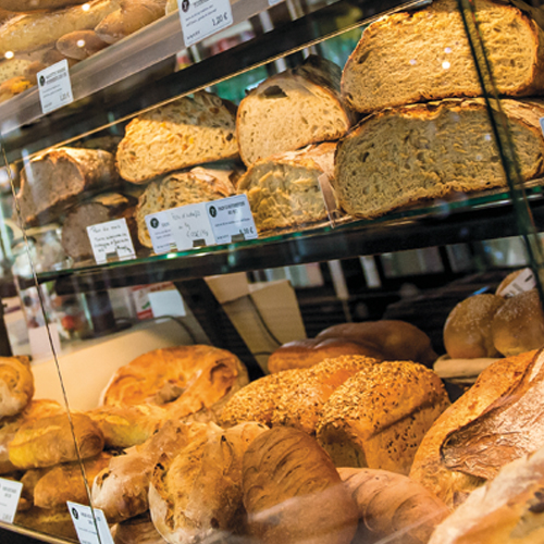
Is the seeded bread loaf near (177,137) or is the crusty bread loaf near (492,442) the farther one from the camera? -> The seeded bread loaf is the more distant one.
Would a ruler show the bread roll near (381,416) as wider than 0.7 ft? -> No
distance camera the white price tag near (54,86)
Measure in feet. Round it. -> 4 ft from the camera.
